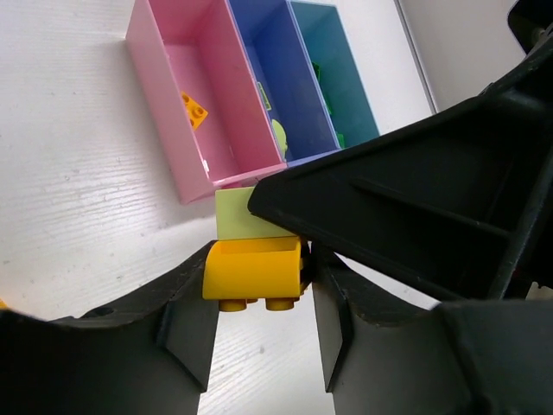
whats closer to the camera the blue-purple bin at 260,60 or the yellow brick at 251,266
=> the yellow brick
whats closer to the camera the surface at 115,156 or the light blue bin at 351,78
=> the surface at 115,156
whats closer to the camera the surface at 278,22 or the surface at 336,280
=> the surface at 336,280
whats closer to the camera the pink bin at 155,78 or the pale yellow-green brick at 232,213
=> the pale yellow-green brick
